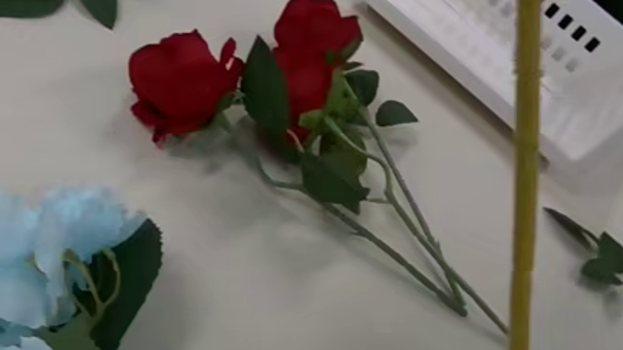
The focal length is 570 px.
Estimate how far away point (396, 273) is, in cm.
44.4
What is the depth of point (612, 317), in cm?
54.0
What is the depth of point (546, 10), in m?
0.81
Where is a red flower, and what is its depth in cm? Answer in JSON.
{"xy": [180, 82], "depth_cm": 38.5}
